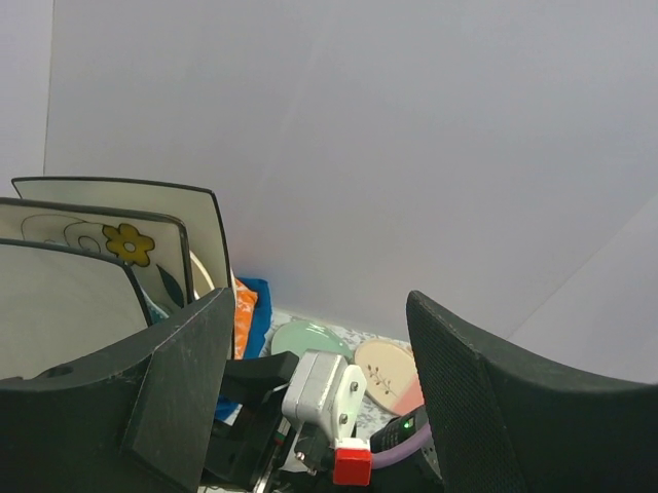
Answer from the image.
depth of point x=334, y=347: 92.5 centimetres
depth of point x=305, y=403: 21.4 centimetres
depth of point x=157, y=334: 9.7 centimetres
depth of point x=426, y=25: 65.0 centimetres
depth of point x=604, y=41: 68.6 centimetres
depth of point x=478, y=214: 87.7 centimetres
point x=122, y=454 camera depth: 7.0 centimetres
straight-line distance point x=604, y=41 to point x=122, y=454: 90.0 centimetres
